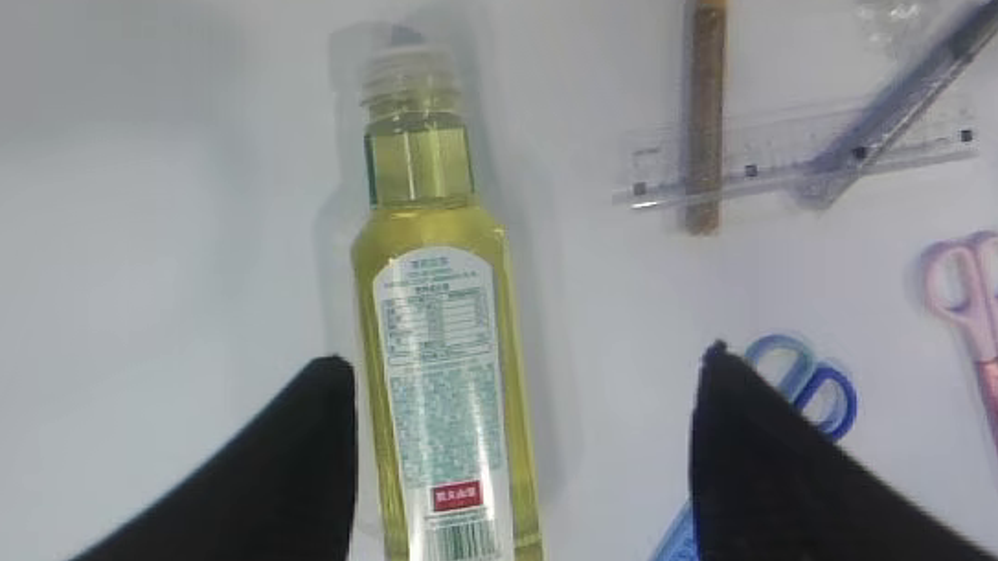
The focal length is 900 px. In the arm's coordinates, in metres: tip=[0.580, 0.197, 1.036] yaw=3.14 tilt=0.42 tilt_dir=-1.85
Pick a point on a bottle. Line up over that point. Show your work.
Bottle: at (445, 359)
Spot straight below the gripper: (450, 287)
Gap right in the picture ~ -0.001 m
Gap up in the picture ~ -0.026 m
Picture right, in the arm's axes = (cos(yaw), sin(yaw)) = (cos(3.14), sin(3.14)) = (-1.000, 0.002)
Picture up, in the arm's axes = (-sin(yaw), cos(yaw)) = (-0.002, -1.000)
Move = gap right * picture right + gap up * picture up = -0.001 * (-1.000, 0.002) + (-0.026) * (-0.002, -1.000) = (0.001, 0.026) m
Target = tip + move = (0.580, 0.197) + (0.001, 0.026) = (0.581, 0.223) m
Distance to move = sqrt(0.001**2 + 0.026**2) = 0.026 m
Lined up to begin with (within 0.02 m)? 0.026 >= 0.02, so no
